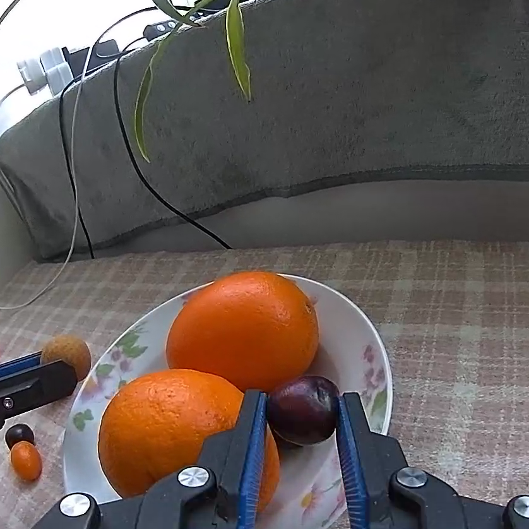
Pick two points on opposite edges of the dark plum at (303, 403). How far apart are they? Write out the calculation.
Real size ≈ 2.1 cm
Opposite edges: (303, 376), (303, 445)
Size in the image = 445 − 376 = 69 px
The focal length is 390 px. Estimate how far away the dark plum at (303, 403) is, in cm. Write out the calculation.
Depth = focal length × real size ÷ size in the image = 390 × 2.1 ÷ 69 = 11.9 cm
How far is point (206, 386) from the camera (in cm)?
13.4
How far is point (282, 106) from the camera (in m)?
0.27
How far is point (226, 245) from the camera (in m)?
0.38
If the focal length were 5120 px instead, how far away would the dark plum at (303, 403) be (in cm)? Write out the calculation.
Depth = focal length × real size ÷ size in the image = 5120 × 2.1 ÷ 69 = 155.8 cm
